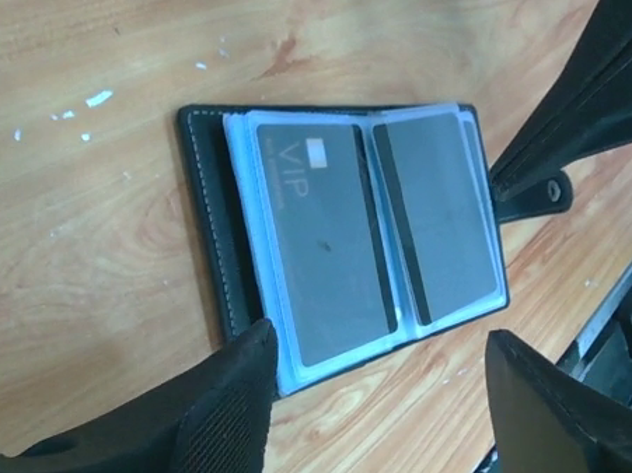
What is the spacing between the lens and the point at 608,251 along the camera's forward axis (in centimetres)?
37.4

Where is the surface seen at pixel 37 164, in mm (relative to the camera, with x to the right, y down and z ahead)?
(-79, -20, 182)

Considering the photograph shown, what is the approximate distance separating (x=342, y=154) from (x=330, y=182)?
0.047ft

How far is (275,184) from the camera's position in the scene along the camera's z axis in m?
0.21

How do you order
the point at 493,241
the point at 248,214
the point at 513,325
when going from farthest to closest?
the point at 513,325 → the point at 493,241 → the point at 248,214

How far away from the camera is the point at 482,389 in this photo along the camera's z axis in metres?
0.29

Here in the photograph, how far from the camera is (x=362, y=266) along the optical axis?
0.24 m

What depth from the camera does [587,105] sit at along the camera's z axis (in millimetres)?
161

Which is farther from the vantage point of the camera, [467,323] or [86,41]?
[467,323]

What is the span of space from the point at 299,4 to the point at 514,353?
0.18 metres

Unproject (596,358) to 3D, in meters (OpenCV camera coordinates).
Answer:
(0.173, 0.075, 0.353)

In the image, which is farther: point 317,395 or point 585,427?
point 317,395

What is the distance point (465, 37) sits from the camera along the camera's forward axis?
1.013ft

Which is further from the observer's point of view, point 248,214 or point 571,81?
point 248,214

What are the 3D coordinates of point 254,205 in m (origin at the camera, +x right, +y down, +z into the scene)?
(-0.020, -0.010, 0.206)

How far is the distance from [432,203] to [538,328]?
113 millimetres

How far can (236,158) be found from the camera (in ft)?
0.67

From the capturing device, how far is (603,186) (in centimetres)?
37.9

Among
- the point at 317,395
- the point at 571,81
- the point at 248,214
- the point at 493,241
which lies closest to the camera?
the point at 571,81

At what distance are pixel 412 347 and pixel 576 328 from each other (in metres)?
0.14

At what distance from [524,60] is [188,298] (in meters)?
0.24

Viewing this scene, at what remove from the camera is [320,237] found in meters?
0.22

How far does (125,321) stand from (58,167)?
1.94 inches
